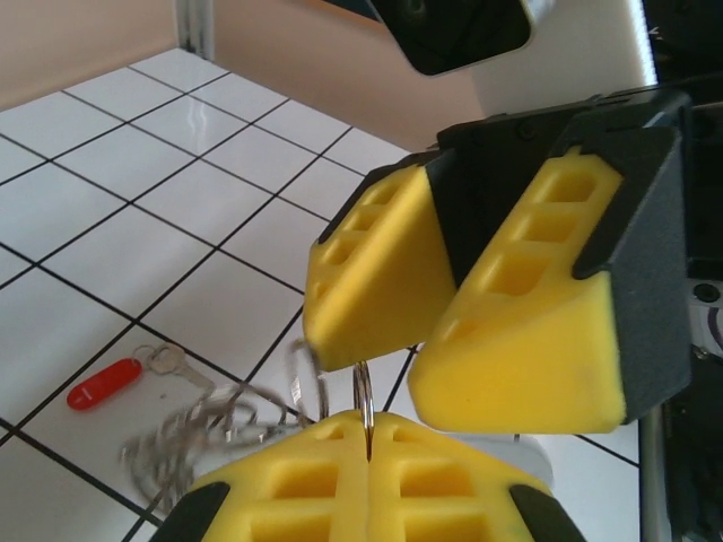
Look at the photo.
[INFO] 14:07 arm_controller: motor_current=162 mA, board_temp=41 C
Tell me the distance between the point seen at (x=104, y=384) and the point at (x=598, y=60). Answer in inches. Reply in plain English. The segment joining the point seen at (x=104, y=384) and the point at (x=598, y=60) has a length of 12.9 inches.
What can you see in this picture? I can see yellow and black gripper fingers, a key with a red tag, some blurry metal rings and a white tiled surface with dark lines.
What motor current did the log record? 162 mA
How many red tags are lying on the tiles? There is one red tag.
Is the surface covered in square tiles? Yes, it is covered in square tiles.
